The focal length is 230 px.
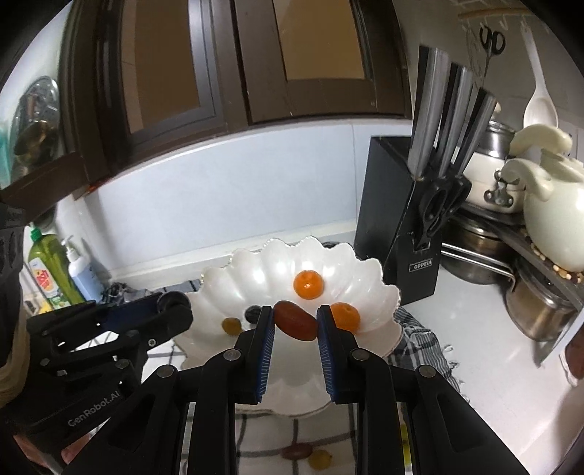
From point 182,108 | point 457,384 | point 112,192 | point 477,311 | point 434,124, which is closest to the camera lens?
point 434,124

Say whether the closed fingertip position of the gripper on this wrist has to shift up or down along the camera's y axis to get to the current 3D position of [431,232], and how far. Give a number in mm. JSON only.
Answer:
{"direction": "up", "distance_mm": 61}

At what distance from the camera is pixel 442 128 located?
0.156 metres

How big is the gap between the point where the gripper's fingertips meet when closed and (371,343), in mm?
148

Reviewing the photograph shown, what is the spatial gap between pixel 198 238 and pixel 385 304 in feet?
1.132

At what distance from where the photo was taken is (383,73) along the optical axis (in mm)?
340

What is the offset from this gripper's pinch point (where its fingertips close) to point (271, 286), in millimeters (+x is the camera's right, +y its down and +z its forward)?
(-42, 21, 238)

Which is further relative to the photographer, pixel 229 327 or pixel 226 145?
pixel 226 145

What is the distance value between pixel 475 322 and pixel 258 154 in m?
0.440

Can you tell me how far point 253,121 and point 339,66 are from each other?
0.220m

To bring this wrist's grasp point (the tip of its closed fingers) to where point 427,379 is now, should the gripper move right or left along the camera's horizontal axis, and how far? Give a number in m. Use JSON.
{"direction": "right", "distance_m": 0.046}

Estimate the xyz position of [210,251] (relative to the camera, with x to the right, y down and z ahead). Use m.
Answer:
(-0.167, -0.001, 0.419)

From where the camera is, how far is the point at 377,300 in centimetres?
27.2

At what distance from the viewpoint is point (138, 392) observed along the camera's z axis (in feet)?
0.168

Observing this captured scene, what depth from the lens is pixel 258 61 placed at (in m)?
0.302

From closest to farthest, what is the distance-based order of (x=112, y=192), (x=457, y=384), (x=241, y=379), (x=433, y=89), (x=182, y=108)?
(x=241, y=379)
(x=433, y=89)
(x=457, y=384)
(x=112, y=192)
(x=182, y=108)

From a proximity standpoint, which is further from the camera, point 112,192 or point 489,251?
point 112,192

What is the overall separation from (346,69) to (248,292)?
481 millimetres

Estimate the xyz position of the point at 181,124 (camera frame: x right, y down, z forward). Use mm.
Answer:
(-260, -288, 404)

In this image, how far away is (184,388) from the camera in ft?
0.209

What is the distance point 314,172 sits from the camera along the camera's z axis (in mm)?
378

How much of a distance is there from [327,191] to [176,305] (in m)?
0.333

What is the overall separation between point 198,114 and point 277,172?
25.6 centimetres

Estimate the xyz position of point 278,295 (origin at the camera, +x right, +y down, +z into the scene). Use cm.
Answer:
(-2.8, 7.0, 35.8)

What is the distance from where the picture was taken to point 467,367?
0.196 m

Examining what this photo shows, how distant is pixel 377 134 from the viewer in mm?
353

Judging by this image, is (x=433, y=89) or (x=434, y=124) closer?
(x=433, y=89)
